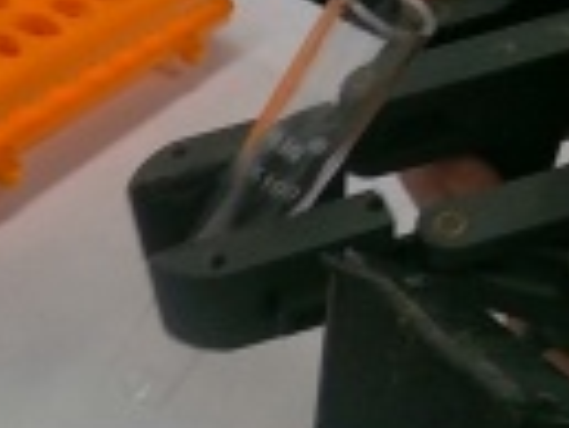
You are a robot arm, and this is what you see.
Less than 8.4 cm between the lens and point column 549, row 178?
nope
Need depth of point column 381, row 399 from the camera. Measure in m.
Roughly 0.093 m.
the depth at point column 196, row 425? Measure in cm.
That's 28.4 cm.
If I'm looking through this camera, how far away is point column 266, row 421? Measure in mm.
It's roughly 297 mm from the lens.
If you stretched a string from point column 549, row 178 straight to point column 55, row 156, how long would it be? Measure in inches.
The distance is about 9.1 in.
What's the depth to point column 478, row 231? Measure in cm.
That's 16.0 cm.
